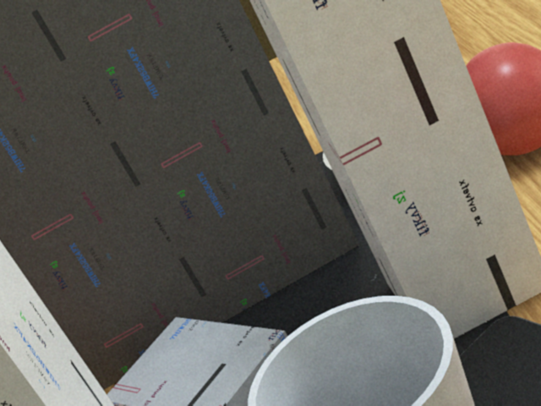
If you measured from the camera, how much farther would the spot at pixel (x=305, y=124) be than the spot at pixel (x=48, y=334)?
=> 414mm
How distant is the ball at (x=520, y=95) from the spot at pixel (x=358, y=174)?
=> 164mm
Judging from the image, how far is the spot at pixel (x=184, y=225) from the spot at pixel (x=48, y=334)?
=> 205mm
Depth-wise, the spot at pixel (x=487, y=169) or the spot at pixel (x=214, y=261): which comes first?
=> The spot at pixel (x=487, y=169)
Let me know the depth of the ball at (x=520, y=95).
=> 575mm
